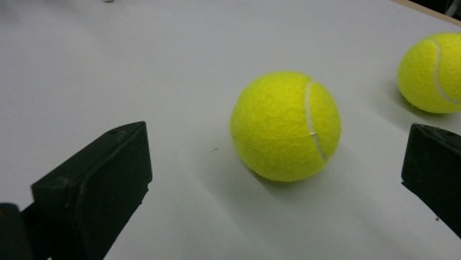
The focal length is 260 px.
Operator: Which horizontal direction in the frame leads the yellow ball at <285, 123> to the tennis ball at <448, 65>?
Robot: right
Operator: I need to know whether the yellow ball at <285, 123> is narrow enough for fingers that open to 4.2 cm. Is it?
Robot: no
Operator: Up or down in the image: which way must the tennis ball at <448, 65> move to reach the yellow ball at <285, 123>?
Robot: down
